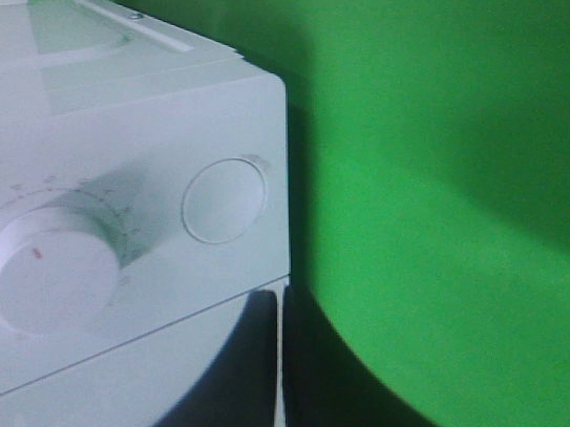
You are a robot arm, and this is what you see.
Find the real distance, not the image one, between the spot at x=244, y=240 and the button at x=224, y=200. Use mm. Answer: 21 millimeters
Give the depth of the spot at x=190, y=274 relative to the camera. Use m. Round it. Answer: 0.20 meters
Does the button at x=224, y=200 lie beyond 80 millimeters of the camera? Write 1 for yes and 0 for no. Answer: 1
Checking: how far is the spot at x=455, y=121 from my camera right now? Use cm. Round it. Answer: 15 centimeters
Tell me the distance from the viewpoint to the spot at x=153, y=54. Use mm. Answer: 215 millimeters
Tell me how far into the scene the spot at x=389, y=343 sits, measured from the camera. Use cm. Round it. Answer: 20 centimeters
